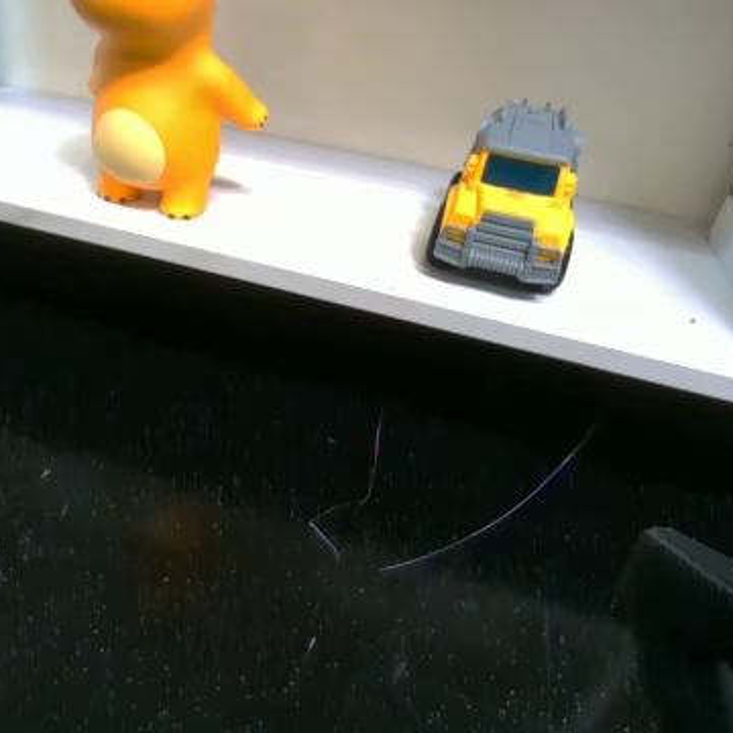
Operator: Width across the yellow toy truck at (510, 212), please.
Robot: 5.2 cm.
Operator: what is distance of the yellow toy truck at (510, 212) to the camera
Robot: 28.3 cm.
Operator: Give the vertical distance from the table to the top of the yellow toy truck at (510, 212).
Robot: 15.7 cm.
